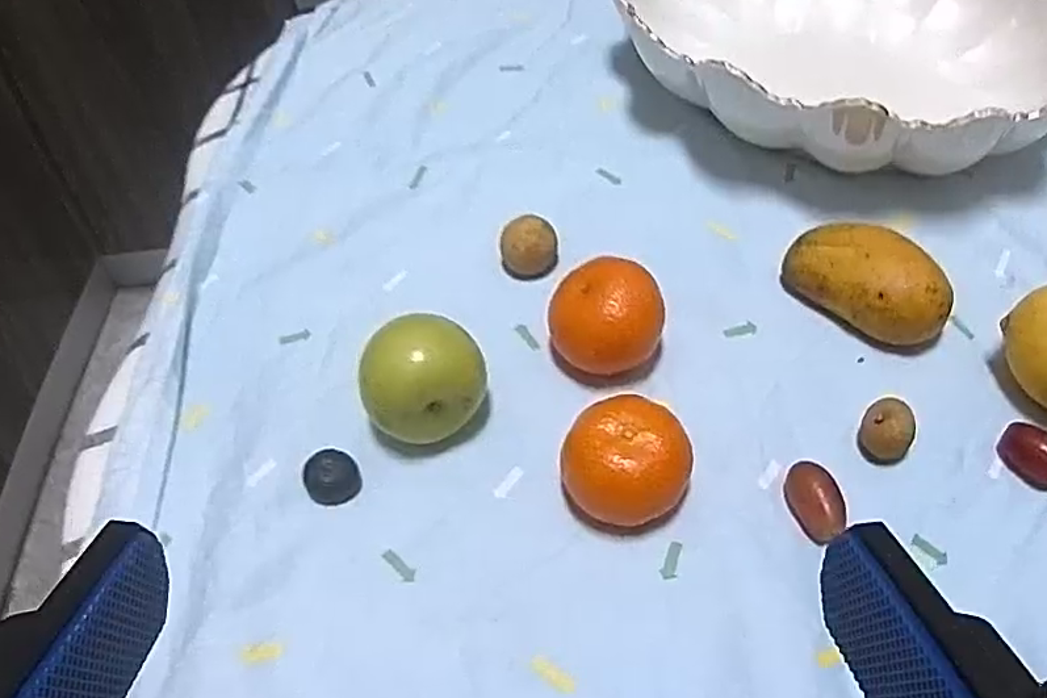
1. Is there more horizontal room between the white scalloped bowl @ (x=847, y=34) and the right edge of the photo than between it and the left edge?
no
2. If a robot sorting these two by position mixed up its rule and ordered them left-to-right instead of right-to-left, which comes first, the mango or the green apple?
the green apple
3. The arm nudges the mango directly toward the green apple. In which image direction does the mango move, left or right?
left
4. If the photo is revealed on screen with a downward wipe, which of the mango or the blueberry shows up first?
the mango
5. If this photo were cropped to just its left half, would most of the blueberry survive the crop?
yes
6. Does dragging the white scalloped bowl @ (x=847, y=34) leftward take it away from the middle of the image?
no
